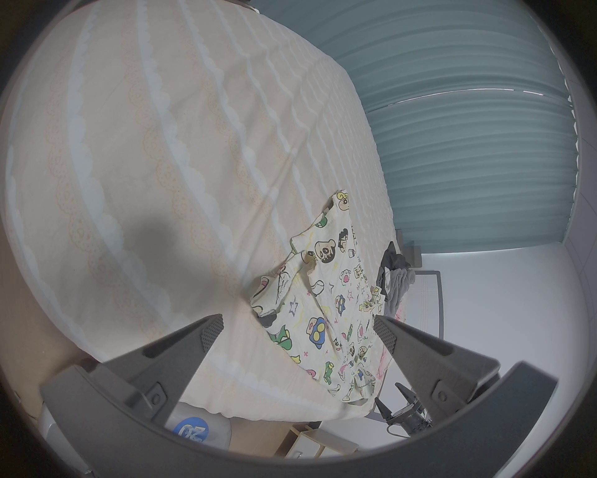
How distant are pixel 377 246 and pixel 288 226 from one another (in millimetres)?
570

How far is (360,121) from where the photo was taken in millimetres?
717

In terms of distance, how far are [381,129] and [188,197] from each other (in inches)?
60.93

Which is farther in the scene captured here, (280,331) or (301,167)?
(301,167)

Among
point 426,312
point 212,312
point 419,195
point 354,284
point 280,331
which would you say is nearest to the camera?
point 212,312

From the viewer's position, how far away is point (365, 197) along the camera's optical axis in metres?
0.565

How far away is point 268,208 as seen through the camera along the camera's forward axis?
0.617ft

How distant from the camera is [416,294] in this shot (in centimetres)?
131.6

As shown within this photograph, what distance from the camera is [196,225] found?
122 millimetres

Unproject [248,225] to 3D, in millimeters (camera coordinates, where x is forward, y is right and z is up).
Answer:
(165, -52, 14)

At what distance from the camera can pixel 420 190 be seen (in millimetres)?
1275

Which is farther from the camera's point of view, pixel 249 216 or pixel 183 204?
pixel 249 216

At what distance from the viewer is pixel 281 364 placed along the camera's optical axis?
180mm

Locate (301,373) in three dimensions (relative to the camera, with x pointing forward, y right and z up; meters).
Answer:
(0.209, 0.006, -0.214)

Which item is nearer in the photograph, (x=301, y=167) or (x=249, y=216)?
(x=249, y=216)

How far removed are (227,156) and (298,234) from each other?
140mm

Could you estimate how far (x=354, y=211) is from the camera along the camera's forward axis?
1.472 feet

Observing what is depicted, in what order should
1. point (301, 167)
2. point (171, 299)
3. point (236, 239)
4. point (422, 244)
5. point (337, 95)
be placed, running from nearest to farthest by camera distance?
point (171, 299) → point (236, 239) → point (301, 167) → point (337, 95) → point (422, 244)

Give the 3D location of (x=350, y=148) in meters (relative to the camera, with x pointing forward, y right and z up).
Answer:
(0.495, 0.181, 0.312)

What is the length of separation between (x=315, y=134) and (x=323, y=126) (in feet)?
0.231

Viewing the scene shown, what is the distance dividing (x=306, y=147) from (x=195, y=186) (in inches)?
8.44

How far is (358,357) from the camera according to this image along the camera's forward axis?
420mm

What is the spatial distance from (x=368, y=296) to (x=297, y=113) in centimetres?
53.1
